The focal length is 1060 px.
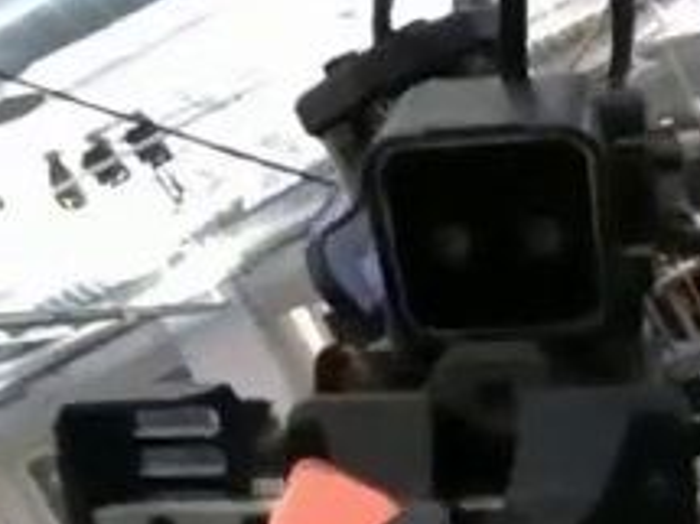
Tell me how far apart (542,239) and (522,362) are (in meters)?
0.03

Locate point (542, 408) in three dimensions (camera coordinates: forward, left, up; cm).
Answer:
(18.7, -3.5, -2.6)

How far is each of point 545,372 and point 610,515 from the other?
0.131ft

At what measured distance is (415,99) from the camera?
9.22 inches

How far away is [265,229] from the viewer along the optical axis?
4.78 metres

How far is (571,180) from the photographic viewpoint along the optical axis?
20.6 centimetres

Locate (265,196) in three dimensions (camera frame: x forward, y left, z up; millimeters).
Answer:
(4776, 343, 271)

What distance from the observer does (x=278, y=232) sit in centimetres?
480.3

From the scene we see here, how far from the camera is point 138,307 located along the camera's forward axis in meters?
4.72

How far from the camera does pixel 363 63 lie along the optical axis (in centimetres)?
28.3

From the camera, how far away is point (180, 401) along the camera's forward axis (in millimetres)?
234

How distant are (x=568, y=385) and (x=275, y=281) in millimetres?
4639

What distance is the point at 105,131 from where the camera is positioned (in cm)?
469.7

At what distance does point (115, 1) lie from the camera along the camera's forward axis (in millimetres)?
3710

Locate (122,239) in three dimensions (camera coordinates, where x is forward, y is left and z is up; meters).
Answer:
(4.677, 0.921, 0.081)
